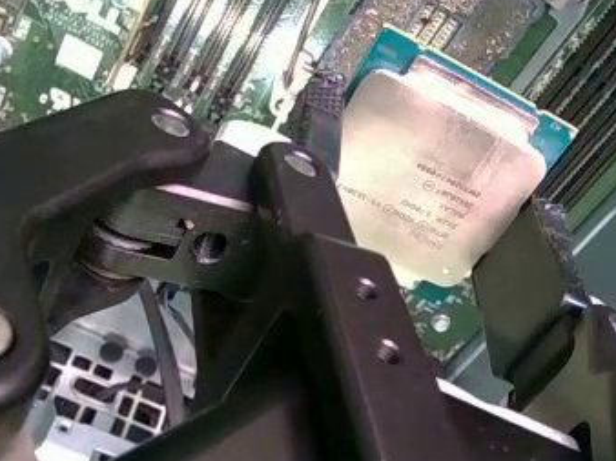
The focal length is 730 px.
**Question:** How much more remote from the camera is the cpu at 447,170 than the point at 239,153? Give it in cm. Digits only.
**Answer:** 2.5

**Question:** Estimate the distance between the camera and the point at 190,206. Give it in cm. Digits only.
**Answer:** 10.2

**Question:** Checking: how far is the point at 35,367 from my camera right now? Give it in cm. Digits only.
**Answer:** 6.5

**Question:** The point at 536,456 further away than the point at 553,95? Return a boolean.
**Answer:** false

